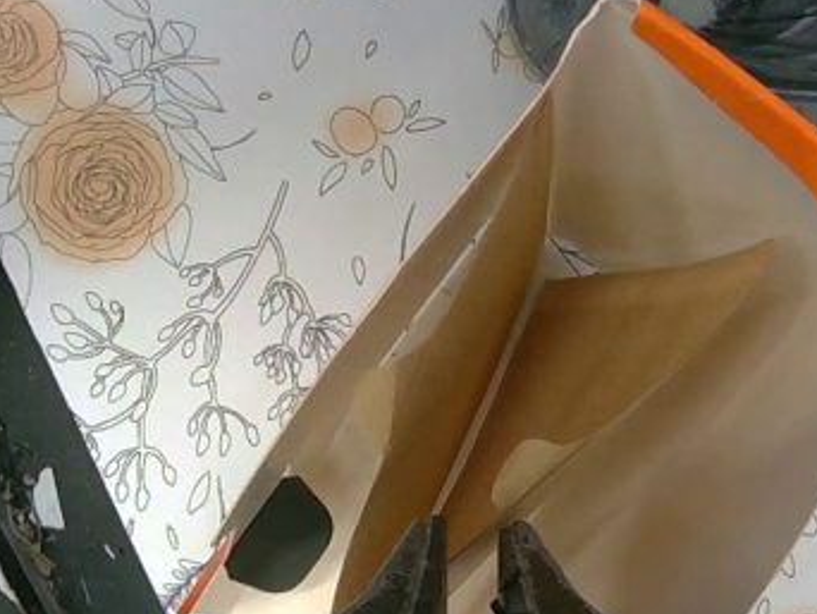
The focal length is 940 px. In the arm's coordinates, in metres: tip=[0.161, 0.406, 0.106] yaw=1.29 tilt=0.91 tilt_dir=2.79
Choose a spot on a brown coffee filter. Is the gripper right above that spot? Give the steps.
Brown coffee filter: at (643, 369)
Going straight down, the gripper lands at: (440, 510)
Error right in the picture ≈ 0.026 m
Error up in the picture ≈ 0.026 m
Picture right, in the arm's axes = (cos(yaw), sin(yaw)) = (cos(1.29), sin(1.29)) = (0.277, 0.961)
Picture up, in the arm's axes = (-sin(yaw), cos(yaw)) = (-0.961, 0.277)
Move = error right · picture right + error up · picture up = 0.026 · (0.277, 0.961) + 0.026 · (-0.961, 0.277) = (-0.018, 0.032) m
Goal = tip + move = (0.161, 0.406) + (-0.018, 0.032) = (0.143, 0.438) m
Distance to move = √((-0.018)² + 0.032²) = 0.037 m
Lined up (within 0.02 m)? 0.037 ≥ 0.02, so no
